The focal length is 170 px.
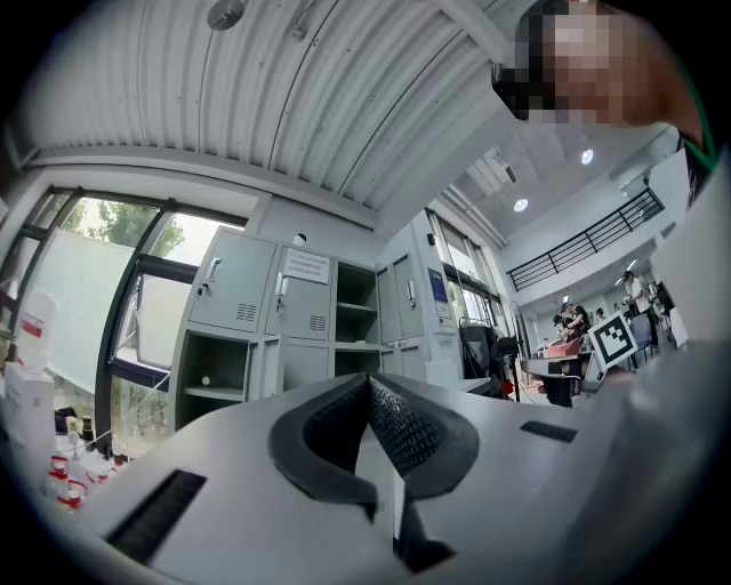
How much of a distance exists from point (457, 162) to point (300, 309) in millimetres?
1566

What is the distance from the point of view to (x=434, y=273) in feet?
7.37

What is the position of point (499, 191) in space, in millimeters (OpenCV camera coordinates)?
(3815, -2826, 3743)

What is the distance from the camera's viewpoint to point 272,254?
0.73 m

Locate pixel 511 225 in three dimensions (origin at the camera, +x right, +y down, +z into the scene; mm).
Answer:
(4976, -2229, 4628)

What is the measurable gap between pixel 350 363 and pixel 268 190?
163.6cm

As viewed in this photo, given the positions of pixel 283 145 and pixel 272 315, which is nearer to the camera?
pixel 272 315

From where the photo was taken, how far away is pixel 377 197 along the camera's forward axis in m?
1.73

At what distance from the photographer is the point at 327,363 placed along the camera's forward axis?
0.67 metres

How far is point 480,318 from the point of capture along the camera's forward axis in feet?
10.41

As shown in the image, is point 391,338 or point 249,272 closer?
point 249,272

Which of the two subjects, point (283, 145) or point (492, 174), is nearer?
point (283, 145)

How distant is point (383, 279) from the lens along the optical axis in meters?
0.97

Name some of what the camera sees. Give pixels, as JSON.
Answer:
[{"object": "lockers", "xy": [287, 333]}]

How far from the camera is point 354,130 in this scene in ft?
3.62

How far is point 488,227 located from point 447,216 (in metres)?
1.82

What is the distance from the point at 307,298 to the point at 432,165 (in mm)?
1447

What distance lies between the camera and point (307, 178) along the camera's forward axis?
148.0cm
